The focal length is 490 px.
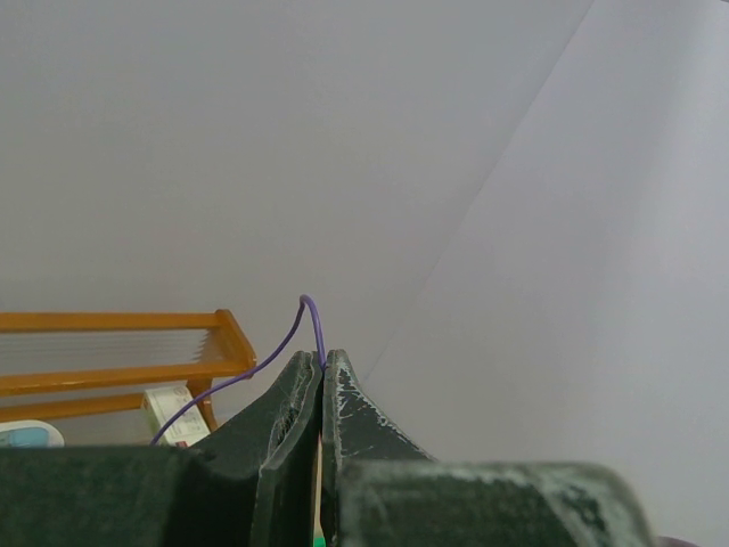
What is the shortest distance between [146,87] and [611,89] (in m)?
0.69

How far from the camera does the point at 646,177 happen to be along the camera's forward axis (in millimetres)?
741

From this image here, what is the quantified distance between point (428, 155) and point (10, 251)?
57.1 cm

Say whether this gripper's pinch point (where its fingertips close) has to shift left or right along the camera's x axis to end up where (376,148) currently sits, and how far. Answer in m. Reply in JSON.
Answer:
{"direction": "right", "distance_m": 0.029}

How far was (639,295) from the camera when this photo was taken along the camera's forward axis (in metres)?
0.74

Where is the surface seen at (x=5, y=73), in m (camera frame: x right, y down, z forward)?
(-0.307, -0.171, 0.406)

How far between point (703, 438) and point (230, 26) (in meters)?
0.79

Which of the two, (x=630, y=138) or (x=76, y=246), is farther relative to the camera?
(x=630, y=138)

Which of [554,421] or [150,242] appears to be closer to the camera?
[150,242]

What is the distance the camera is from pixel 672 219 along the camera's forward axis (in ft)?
2.35

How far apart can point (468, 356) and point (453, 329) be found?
0.190 feet

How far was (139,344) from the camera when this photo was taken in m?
0.54

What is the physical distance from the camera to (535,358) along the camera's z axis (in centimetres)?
84.2

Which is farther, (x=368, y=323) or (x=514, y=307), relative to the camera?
(x=368, y=323)

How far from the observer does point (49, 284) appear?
1.761 ft

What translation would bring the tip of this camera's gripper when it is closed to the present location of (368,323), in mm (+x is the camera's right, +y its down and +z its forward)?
(20, 71, 822)

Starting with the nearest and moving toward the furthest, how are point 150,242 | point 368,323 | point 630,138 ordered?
point 150,242, point 630,138, point 368,323

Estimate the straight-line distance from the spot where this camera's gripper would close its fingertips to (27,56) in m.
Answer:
0.44

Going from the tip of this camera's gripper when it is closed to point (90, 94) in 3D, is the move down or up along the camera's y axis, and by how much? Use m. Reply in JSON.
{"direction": "up", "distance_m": 0.195}

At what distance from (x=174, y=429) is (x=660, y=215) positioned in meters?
0.73

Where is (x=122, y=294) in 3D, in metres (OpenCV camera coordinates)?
(-0.303, 0.026, 0.600)

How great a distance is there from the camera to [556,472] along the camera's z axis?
0.108 ft

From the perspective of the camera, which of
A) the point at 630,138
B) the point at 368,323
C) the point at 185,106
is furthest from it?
the point at 368,323

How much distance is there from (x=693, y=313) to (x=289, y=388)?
2.474 ft

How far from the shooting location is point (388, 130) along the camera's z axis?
0.69 meters

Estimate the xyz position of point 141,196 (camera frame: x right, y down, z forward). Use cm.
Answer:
(-24.9, -8.6, 53.8)

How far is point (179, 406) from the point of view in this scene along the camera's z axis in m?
0.61
